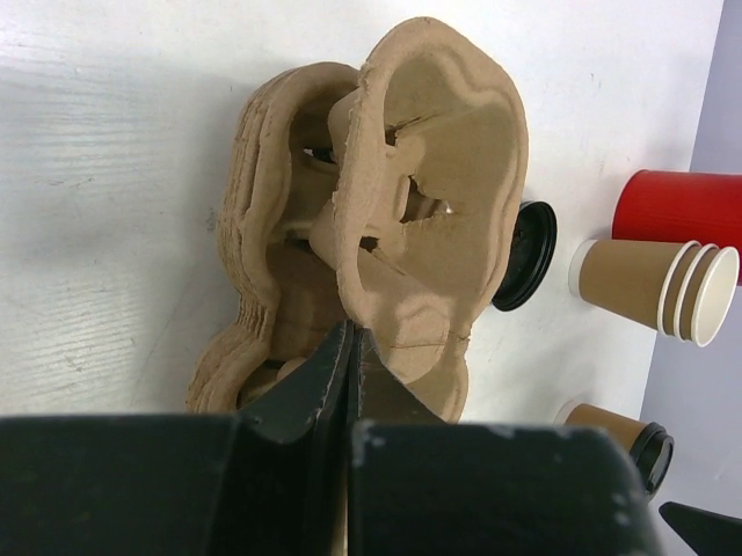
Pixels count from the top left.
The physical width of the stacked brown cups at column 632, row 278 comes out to 8 centimeters.
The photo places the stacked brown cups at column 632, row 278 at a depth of 40 centimeters.
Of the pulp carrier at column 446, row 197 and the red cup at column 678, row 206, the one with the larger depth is the red cup.
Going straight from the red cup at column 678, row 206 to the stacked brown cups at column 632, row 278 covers 11 centimeters.
